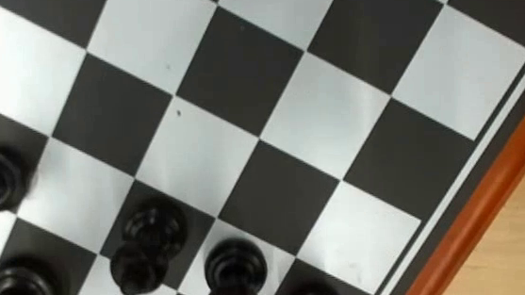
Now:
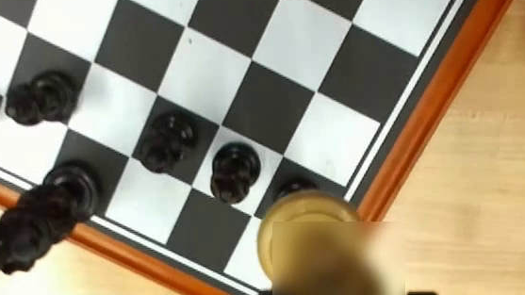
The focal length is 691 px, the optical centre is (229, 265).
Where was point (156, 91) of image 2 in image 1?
[134, 175]
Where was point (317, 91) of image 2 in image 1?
[342, 180]
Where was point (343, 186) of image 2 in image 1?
[371, 294]
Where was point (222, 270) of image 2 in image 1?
out of view
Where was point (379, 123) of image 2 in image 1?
[420, 221]
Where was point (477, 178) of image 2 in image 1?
out of view
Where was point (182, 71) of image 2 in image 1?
[168, 150]
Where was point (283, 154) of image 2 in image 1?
[295, 254]
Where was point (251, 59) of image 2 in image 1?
[258, 138]
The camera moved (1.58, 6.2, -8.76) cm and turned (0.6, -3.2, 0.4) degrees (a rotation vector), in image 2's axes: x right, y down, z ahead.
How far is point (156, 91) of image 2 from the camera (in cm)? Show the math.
In image 1: (134, 175)
Lens distortion: small
Without the rotation = (134, 175) rotated by (-0.6, 3.2, -0.4) degrees = (173, 183)
Parallax in y = 183 - 91 = 92 px
Pixels from centre = 183 - 265 = -82 px
Depth = (focal length · move down - pixels from centre · move ahead) / parallax = (691 · 6.2 - (-82) · (-8.76)) / 92 = (4284.2 - 718.32) / 92 = 3565.88 / 92 = 38.8 cm
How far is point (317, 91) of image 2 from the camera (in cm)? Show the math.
In image 1: (342, 180)
Lens distortion: small
Without the rotation = (342, 180) rotated by (-0.6, 3.2, -0.4) degrees = (381, 186)
Parallax in y = 186 - 91 = 95 px
Pixels from centre = 186 - 265 = -79 px
Depth = (focal length · move down - pixels from centre · move ahead) / parallax = (691 · 6.2 - (-79) · (-8.76)) / 95 = (4284.2 - 692.04) / 95 = 3592.16 / 95 = 37.8 cm
